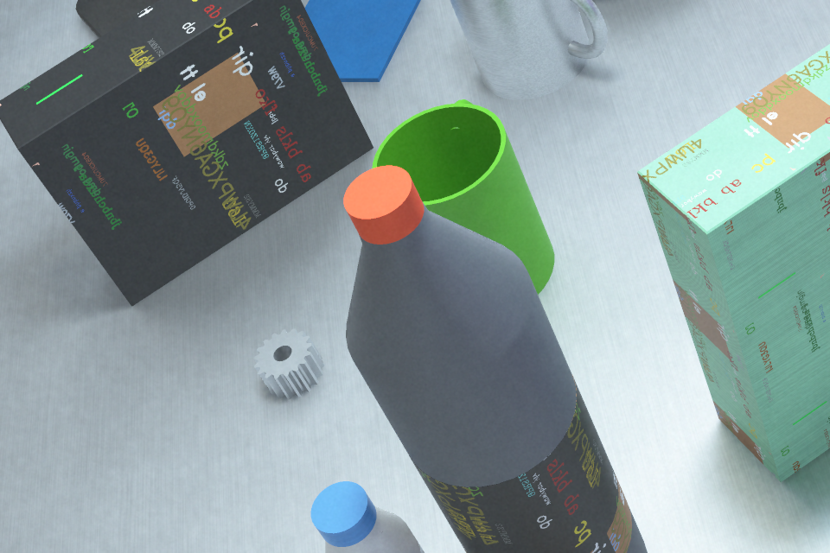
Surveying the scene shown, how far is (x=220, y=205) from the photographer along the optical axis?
1.113 meters

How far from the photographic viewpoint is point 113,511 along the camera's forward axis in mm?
1003

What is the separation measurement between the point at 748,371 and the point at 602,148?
0.322 metres

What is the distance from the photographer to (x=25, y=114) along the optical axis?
40.68 inches

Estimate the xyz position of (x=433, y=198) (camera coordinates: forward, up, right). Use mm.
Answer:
(1026, 51, 12)

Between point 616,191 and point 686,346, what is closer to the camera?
point 686,346

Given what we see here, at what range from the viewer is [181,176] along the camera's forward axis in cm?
108.4

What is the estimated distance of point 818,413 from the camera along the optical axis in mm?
833

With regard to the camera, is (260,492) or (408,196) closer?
(408,196)

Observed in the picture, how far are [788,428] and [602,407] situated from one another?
0.133 metres

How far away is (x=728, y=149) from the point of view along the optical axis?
73.8 centimetres

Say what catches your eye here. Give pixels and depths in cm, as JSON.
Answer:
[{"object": "gear", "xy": [289, 364], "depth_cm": 100.5}]

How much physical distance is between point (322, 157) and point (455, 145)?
0.526ft

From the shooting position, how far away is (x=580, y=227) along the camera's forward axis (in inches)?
40.52

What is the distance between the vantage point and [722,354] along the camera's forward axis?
2.644ft

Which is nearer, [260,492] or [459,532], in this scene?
[459,532]

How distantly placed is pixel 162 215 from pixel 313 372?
0.172 metres

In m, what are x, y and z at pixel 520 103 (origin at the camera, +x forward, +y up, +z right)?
(1.130, 0.126, 0.077)
